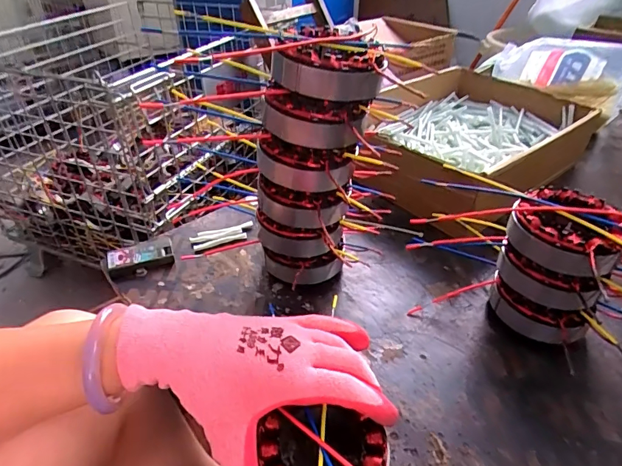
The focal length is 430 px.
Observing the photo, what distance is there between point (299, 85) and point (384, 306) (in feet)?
0.729

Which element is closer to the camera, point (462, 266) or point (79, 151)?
point (462, 266)

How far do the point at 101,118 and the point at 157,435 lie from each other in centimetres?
102.3

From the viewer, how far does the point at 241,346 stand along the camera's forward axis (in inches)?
10.70

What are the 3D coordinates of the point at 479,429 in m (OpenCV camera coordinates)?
(0.128, 0.149, 0.327)

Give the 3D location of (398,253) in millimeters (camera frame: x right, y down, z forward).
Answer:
(99, 23, 485)

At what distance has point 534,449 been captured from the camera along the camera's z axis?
1.033 ft

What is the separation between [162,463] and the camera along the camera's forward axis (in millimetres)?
428

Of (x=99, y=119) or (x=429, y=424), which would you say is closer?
(x=429, y=424)

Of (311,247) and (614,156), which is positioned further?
(614,156)

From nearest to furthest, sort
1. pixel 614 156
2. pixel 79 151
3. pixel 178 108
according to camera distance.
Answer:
pixel 614 156, pixel 178 108, pixel 79 151

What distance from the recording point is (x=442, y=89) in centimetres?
74.3

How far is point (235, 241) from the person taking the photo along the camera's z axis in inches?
19.63

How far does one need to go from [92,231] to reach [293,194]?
91.9 cm

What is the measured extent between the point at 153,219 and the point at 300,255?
69.3 centimetres

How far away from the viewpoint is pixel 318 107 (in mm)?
319

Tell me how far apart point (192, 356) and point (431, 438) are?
18.9 cm

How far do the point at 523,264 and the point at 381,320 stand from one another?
134 mm

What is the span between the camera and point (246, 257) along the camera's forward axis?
0.479 meters

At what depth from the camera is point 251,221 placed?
51.4 centimetres

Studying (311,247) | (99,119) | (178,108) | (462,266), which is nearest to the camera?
(311,247)

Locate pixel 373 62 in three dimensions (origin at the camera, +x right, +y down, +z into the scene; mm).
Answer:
(45, -122, 308)

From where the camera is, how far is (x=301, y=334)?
29.7cm
